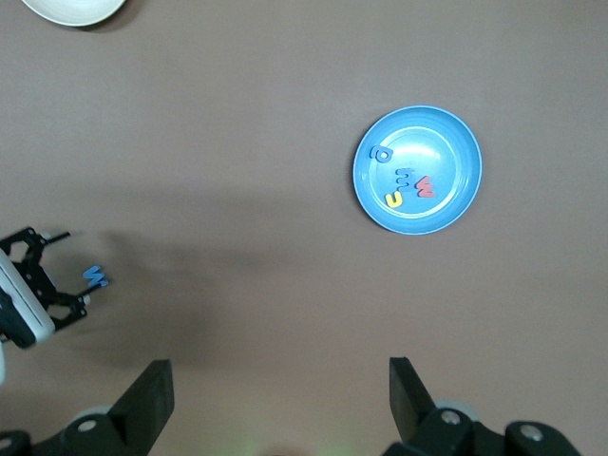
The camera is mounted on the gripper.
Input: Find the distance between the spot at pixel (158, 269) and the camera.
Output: Around 0.629 m.
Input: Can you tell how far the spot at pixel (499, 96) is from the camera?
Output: Around 0.558 m.
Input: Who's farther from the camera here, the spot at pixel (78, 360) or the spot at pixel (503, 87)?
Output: The spot at pixel (78, 360).
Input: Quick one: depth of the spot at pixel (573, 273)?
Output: Around 0.608 m.
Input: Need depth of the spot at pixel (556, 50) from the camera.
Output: Around 0.544 m.
